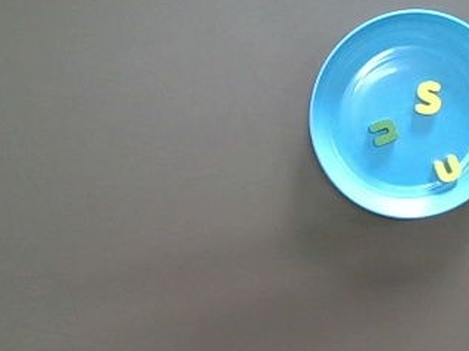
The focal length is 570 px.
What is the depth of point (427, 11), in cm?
52.4
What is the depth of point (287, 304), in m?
0.596
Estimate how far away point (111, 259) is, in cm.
58.8
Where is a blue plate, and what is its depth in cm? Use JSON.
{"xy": [407, 59], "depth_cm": 55.0}
